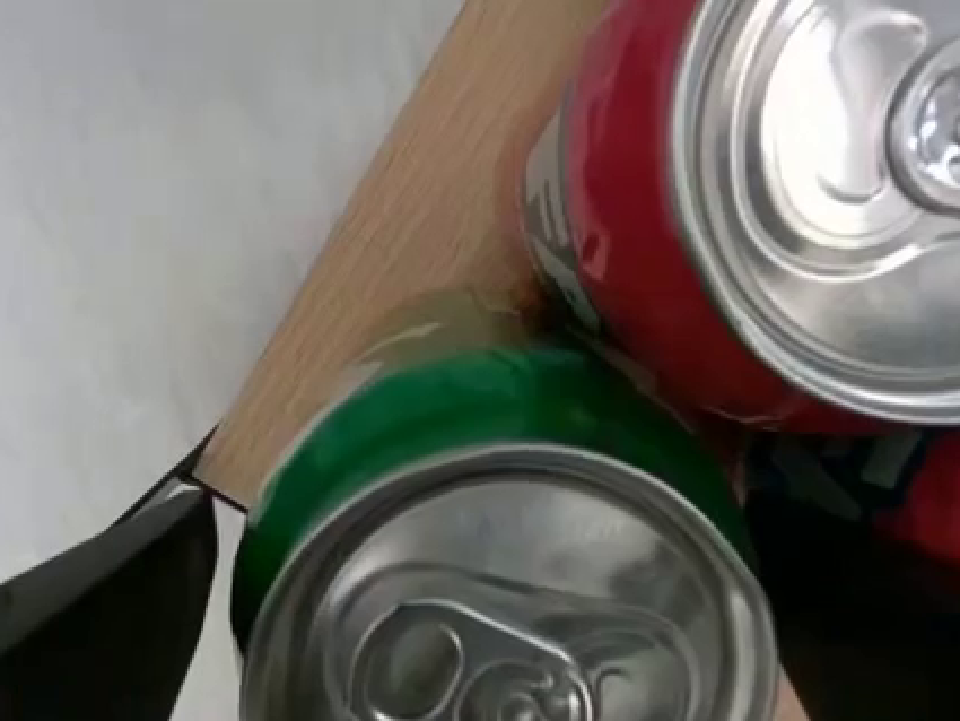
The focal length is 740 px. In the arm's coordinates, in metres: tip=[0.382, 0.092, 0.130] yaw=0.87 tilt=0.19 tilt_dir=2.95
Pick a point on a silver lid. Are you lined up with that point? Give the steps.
Silver lid: pixel (502, 620)
Where the gripper would land: (490, 531)
Error right in the picture: about 0.000 m
Error up in the picture: about 0.003 m
Picture right, in the arm's axes = (cos(yaw), sin(yaw)) = (cos(0.87), sin(0.87)) = (0.645, 0.764)
Picture up, in the arm's axes = (-sin(yaw), cos(yaw)) = (-0.764, 0.645)
Move = error right * picture right + error up * picture up = 0.000 * (0.645, 0.764) + 0.003 * (-0.764, 0.645) = (-0.002, 0.002) m
New position = tip + move = (0.382, 0.092) + (-0.002, 0.002) = (0.380, 0.094) m
Length of the move = sqrt((-0.002)^2 + 0.002^2) = 0.003 m
Lined up (within 0.02 m)? 0.003 < 0.02, so yes
